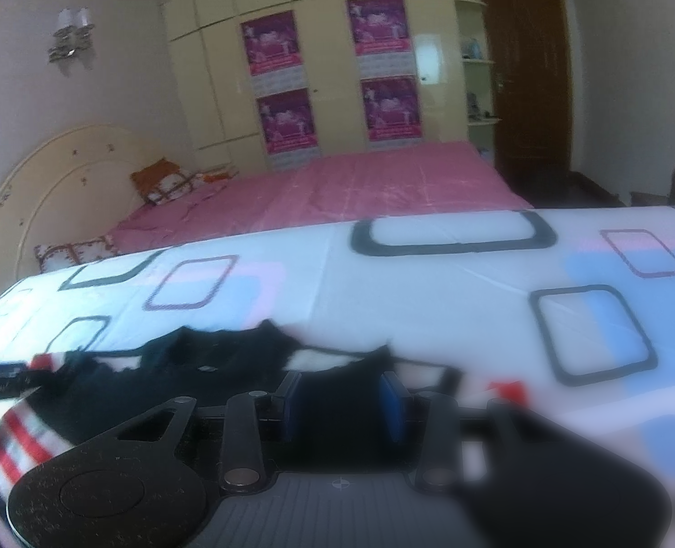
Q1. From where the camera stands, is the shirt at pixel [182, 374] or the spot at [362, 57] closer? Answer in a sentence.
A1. Between the spot at [362, 57] and the shirt at pixel [182, 374], the nearer to the camera turns out to be the shirt at pixel [182, 374].

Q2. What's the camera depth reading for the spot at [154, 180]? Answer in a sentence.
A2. The estimated depth of the spot at [154, 180] from the camera is 1.72 m.

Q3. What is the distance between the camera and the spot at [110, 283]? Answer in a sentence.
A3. The estimated depth of the spot at [110, 283] from the camera is 0.44 m.

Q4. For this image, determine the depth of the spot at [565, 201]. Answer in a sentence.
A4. The camera sees the spot at [565, 201] at a depth of 2.13 m.

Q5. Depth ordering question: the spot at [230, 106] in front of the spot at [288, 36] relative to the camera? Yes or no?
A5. no

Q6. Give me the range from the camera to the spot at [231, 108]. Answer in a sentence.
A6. In camera coordinates, the spot at [231, 108] has a depth of 2.19 m.

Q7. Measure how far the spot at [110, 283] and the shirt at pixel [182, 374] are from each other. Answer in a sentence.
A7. As the crow flies, the spot at [110, 283] to the shirt at pixel [182, 374] is 0.31 m.

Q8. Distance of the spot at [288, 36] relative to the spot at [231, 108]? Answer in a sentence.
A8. The distance from the spot at [231, 108] to the spot at [288, 36] is 0.68 m.

